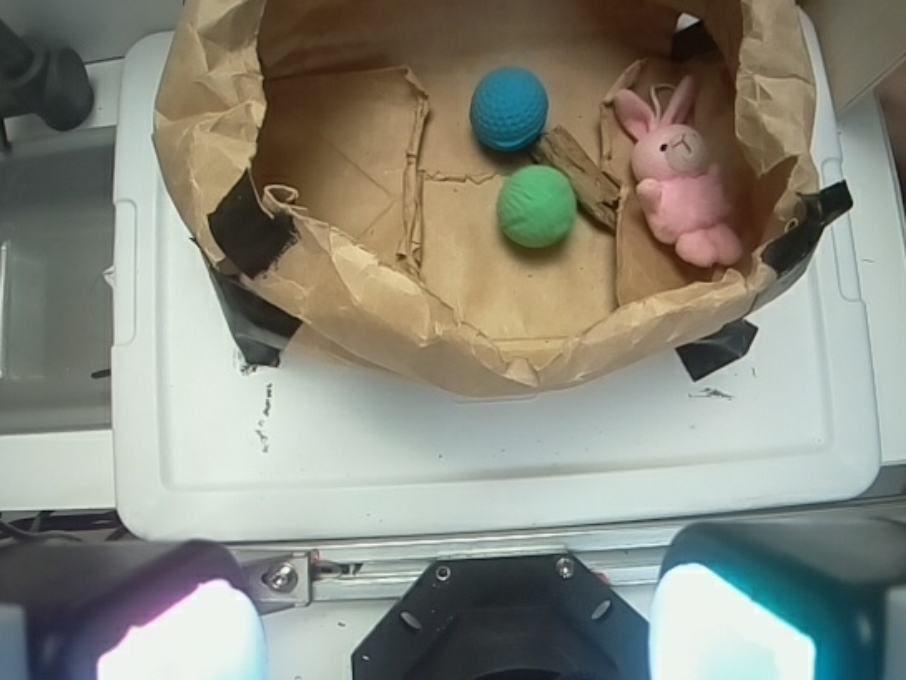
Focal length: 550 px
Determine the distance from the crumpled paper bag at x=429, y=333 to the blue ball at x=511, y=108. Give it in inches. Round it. 6in
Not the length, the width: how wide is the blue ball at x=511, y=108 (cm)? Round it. 4cm
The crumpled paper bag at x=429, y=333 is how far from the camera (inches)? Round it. 7in
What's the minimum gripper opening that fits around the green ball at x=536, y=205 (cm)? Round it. 4cm
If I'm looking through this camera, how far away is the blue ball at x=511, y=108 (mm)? 262mm
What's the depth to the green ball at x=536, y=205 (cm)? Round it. 27cm
